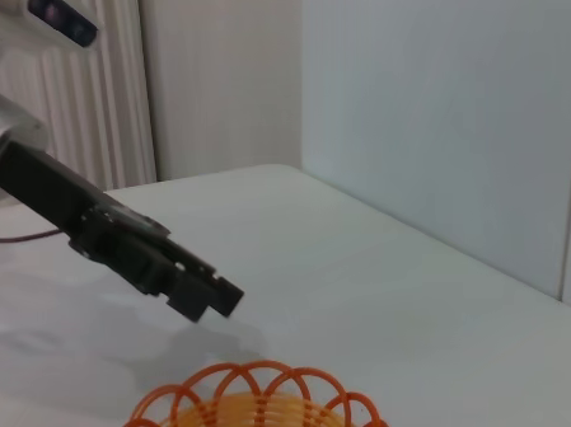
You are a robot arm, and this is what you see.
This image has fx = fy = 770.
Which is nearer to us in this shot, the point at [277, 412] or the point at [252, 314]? The point at [277, 412].
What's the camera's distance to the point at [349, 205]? 29.4 inches.
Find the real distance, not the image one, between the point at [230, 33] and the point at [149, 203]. 24.7 inches.
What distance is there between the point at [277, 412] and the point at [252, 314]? 6.0 inches.
